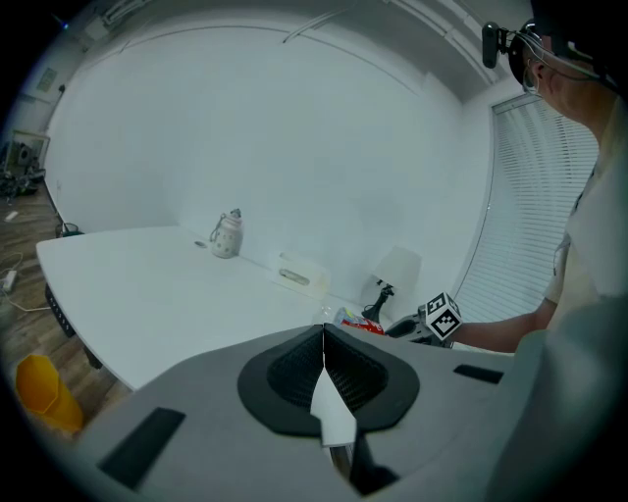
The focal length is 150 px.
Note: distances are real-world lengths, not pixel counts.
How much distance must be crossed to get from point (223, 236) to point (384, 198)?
2.474ft

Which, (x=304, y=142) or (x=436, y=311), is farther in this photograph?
(x=304, y=142)

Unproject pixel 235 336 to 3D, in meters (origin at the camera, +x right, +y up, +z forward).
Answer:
(-0.170, -0.173, 0.253)

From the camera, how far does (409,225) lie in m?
0.736

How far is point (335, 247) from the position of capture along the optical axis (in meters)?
0.713

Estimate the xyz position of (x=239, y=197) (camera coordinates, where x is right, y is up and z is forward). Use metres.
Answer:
(-0.366, 0.243, 0.617)

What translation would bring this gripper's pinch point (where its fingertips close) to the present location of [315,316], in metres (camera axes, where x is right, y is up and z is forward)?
(-0.024, -0.176, 0.388)

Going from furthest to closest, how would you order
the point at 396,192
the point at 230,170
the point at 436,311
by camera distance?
the point at 396,192
the point at 230,170
the point at 436,311

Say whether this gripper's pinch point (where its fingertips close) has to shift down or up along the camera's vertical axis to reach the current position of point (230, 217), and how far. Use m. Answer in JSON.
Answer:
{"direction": "up", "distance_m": 0.188}

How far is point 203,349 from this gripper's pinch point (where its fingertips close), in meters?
0.242

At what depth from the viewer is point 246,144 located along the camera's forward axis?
0.573 metres

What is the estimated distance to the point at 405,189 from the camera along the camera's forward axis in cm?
70.1

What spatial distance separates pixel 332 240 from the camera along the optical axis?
0.706 meters

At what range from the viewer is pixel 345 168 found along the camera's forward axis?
65.2cm

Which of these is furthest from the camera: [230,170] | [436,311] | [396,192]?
[396,192]

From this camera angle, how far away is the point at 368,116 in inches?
24.17

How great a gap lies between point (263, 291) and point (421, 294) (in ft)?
2.466

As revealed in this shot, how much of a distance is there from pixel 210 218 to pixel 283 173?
40.5cm

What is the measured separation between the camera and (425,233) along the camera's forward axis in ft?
2.475

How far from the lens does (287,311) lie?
0.451 meters

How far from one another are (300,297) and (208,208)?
59.7 centimetres

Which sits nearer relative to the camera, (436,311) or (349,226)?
(436,311)

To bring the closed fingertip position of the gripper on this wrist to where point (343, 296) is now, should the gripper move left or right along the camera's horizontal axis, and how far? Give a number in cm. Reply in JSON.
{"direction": "right", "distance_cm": 11.7}

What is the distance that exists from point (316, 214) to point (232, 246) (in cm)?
39.7

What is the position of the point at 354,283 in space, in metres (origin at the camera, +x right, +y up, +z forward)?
(0.180, -0.173, 0.759)

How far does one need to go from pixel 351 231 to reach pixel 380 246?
171 mm

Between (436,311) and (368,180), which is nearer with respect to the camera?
(436,311)
